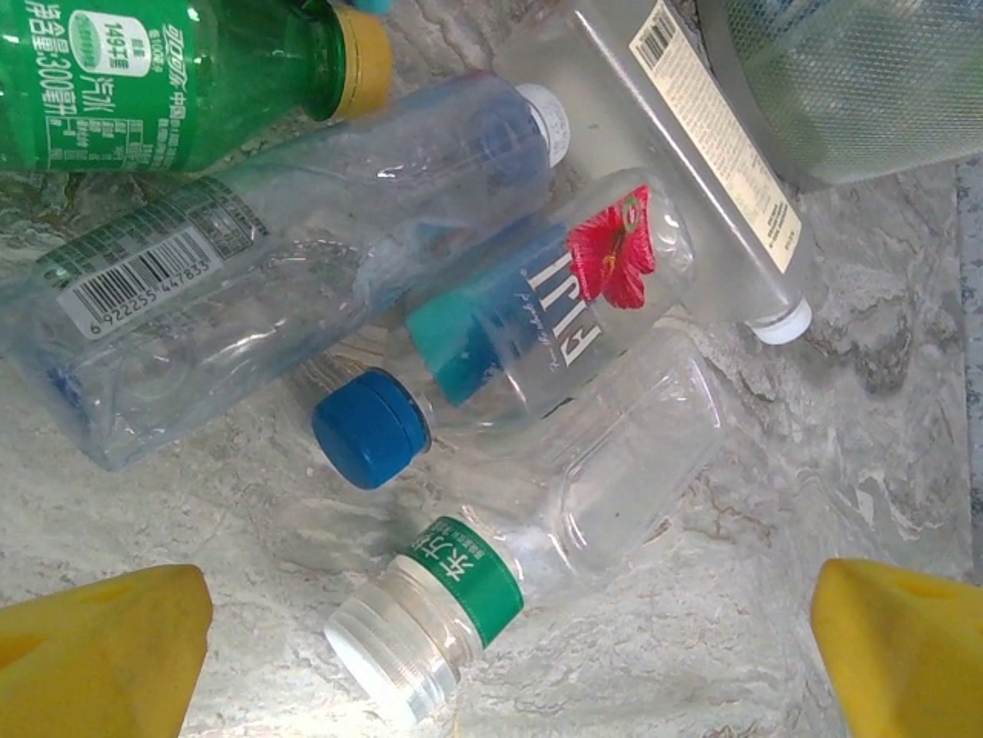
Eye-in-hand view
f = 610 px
Which is nearer to bumping into the bottom border of the picture: the green bottle located at column 134, row 85 or the blue-capped bottle located at column 507, row 345? the blue-capped bottle
If the arm picks up the green neck label located at column 449, row 549 and sets it down on the barcode located at column 100, row 303, is its sideways motion in the image leftward? yes
Which way should the gripper move sideways to bump into the barcode located at column 100, row 303, right or left, from the camera's view? left
If this image were a map with north pointing down, which of the barcode located at column 100, row 303 or the white cap located at column 547, row 108 would lie further north? the barcode
To separate the blue-capped bottle located at column 507, row 345 from the green bottle located at column 134, row 85 by inserting the gripper between them, on which side of the blue-capped bottle located at column 507, row 345 does it enter in the image, left or right? left
Would pulling the green bottle located at column 134, row 85 toward the green neck label located at column 449, row 549 mean dragging it to the right in the image? yes
